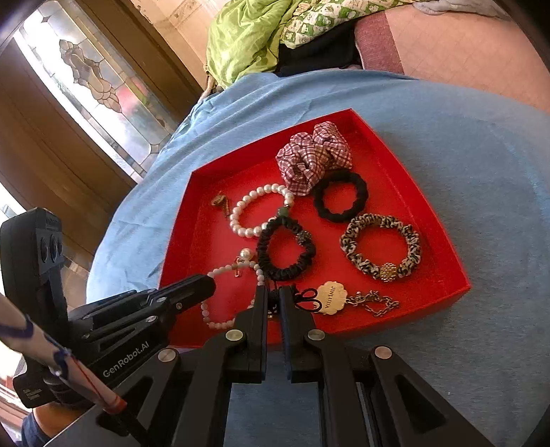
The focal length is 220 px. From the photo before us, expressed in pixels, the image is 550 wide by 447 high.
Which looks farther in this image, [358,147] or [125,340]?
[358,147]

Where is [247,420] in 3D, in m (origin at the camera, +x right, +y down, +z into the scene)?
(-0.019, 0.141, 0.107)

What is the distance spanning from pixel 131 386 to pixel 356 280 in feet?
0.481

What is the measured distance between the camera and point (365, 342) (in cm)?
11.8

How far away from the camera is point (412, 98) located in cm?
25.9

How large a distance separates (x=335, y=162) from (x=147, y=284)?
10.69 inches

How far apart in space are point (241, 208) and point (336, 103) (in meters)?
0.254

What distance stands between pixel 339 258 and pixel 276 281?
0.053m

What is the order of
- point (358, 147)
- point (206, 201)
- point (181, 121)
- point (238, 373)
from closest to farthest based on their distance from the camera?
point (238, 373) → point (358, 147) → point (206, 201) → point (181, 121)

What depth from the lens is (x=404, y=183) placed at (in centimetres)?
15.3

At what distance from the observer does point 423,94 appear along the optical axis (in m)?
0.255

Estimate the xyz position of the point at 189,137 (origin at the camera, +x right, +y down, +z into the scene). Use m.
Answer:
(-0.217, -0.223, 0.493)

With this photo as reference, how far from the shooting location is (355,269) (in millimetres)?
150

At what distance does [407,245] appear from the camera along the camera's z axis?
0.461ft

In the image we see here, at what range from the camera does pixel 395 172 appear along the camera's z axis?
16.6 centimetres

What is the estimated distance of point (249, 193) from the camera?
0.243 metres

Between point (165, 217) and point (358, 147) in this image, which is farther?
point (165, 217)

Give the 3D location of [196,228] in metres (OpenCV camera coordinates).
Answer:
(-0.099, 0.005, 0.260)

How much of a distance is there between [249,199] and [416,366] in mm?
223

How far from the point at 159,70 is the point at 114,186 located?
1.997 ft

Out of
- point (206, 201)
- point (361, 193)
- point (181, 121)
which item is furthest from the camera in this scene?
point (181, 121)

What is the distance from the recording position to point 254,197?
0.795 feet

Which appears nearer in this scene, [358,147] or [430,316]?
[430,316]
